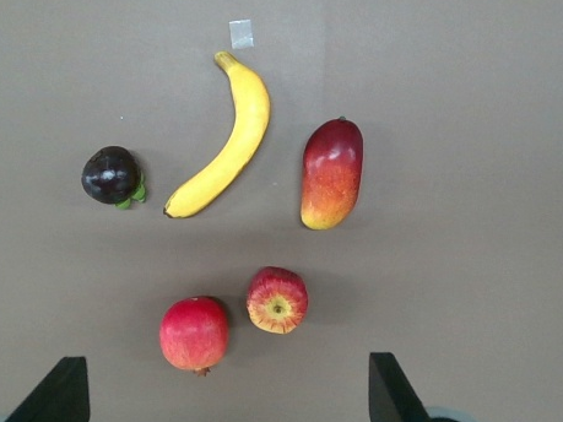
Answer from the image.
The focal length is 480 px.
In reality, the small round apple seen at column 277, row 299 is 0.064 meters wide.
The plain red round fruit seen at column 193, row 328 has a width of 0.072 meters.
